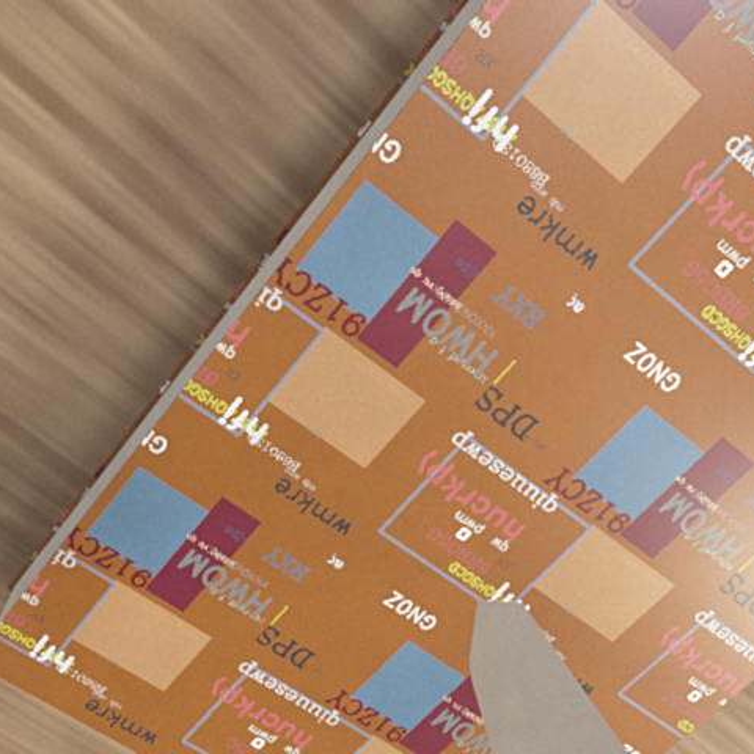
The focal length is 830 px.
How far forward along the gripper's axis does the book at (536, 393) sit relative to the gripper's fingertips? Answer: Approximately 9 cm.
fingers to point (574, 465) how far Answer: Approximately 13 cm.
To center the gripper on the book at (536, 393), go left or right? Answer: Right.
